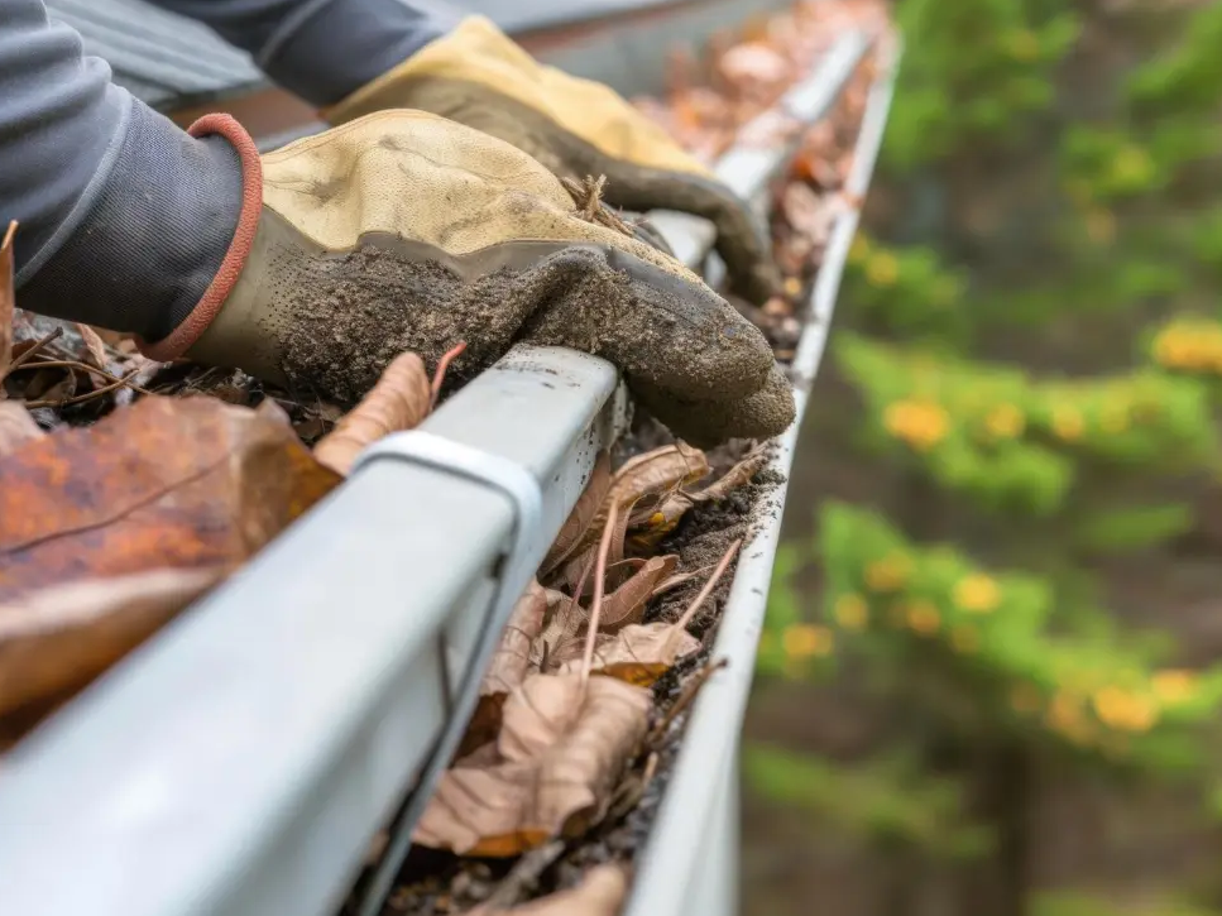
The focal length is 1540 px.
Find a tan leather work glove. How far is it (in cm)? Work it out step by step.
Position in the image: (465, 277)
Edge pixels: (238, 231), (766, 345)
Span in pixels = sqrt((766 - 238)^2 + (345 - 231)^2) = 540 px
Real span: about 21.4 cm
Depth = focal length * real span / span in pixels = 1540 * 21.4 / 540 = 61.0 cm
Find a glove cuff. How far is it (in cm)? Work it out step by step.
Position in the image: (235, 247)
Edge pixels: (181, 356), (249, 133)
Span in pixels = sqrt((249 - 181)^2 + (356 - 133)^2) = 233 px
Real span: about 9.4 cm
Depth = focal length * real span / span in pixels = 1540 * 9.4 / 233 = 62.1 cm
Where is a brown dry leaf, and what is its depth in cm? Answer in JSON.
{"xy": [113, 502], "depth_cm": 43.1}
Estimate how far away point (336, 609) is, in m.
0.35
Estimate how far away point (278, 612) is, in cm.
35.1
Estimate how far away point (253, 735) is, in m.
0.32
